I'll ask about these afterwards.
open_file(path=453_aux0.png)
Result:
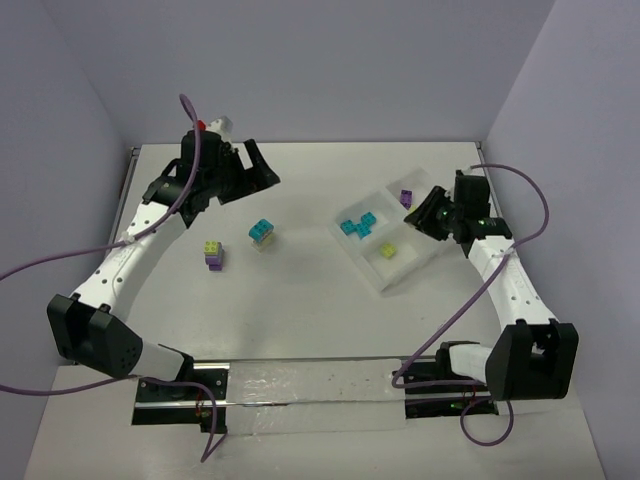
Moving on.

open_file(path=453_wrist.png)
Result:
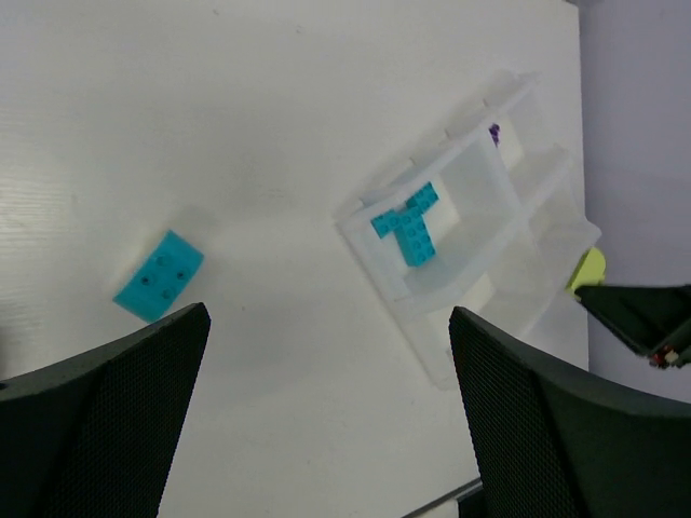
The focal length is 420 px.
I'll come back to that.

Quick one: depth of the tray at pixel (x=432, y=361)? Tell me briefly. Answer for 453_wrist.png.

The camera is 485 mm from the tray at pixel (x=432, y=361).

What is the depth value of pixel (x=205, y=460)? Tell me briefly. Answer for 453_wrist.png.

Depth: 383 mm.

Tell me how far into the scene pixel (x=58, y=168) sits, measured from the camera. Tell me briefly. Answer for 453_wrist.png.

It's about 321 mm away.

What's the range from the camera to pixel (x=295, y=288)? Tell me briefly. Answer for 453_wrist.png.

Estimated at 429 mm.

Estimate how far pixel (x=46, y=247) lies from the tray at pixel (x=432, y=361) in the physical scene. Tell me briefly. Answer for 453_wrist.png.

Roughly 389 mm in a straight line.

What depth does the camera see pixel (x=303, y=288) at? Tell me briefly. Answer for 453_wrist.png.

Around 433 mm.

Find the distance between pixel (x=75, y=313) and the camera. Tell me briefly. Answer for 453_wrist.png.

About 329 mm.

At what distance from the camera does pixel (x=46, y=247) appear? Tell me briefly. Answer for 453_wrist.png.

Approximately 319 mm.

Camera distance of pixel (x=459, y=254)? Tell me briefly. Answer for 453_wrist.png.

475 mm.

